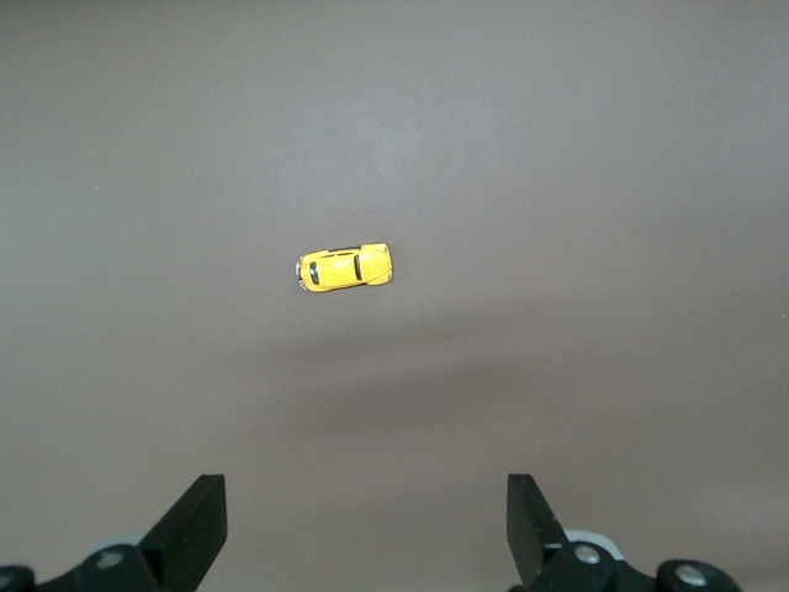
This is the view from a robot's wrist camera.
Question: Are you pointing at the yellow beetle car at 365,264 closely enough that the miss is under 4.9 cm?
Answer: No

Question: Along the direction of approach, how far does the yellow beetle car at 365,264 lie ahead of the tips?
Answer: 38.6 cm

